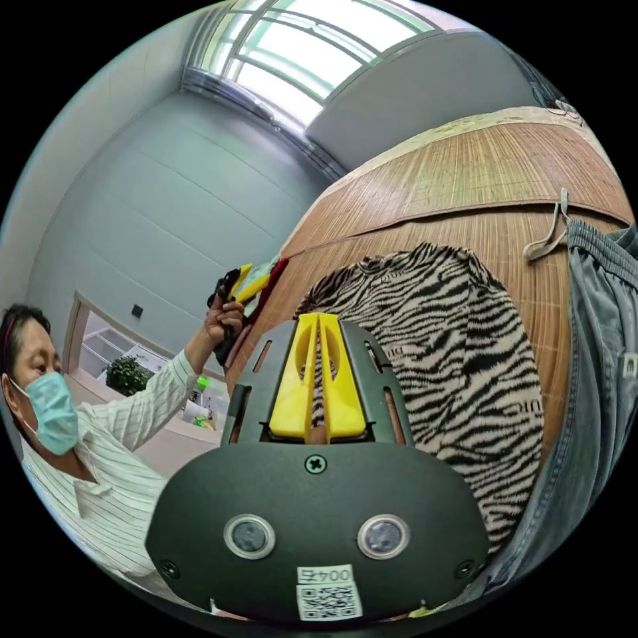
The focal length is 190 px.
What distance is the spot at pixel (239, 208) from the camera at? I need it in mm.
1428 mm
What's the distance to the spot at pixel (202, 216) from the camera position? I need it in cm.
128.0 cm
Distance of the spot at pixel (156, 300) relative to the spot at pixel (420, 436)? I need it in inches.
74.4 in
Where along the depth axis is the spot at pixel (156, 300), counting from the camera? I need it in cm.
122.8 cm
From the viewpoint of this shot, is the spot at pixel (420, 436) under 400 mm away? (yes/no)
Yes
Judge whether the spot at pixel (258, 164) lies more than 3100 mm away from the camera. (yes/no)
No
